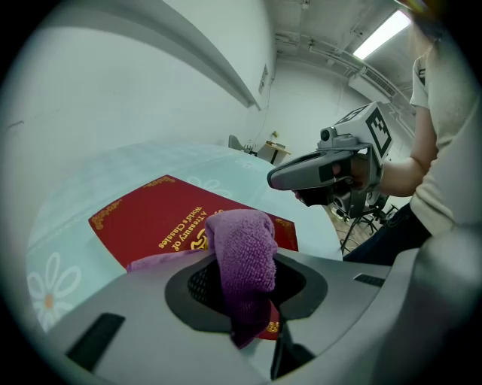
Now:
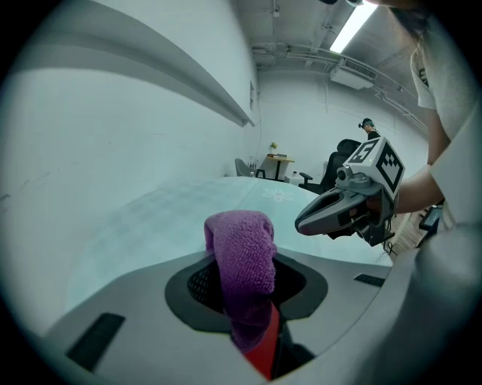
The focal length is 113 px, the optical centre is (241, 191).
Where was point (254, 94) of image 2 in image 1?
[268, 79]
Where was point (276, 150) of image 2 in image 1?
[277, 139]
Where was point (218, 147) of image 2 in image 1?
[215, 120]
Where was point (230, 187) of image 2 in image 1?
[210, 151]
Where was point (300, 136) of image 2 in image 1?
[303, 131]
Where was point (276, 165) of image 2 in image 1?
[272, 153]
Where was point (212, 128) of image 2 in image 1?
[212, 100]
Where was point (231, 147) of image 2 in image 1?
[230, 125]
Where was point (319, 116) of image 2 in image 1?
[327, 117]
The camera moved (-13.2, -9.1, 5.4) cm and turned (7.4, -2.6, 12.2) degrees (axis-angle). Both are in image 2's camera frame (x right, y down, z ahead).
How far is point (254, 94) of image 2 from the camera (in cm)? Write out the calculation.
Same point in image 1: (268, 79)
Lens distortion: too large to triangulate
Depth by eye ≈ 212.0 cm
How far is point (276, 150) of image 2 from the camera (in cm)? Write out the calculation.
Same point in image 1: (277, 139)
Lens distortion: small
Without the rotation = (277, 139) rotated by (-7.4, 2.6, -12.2) degrees = (271, 149)
Parallax in x = 271 − 276 = -5 px, too small to triangulate
Depth by eye ≈ 273.4 cm
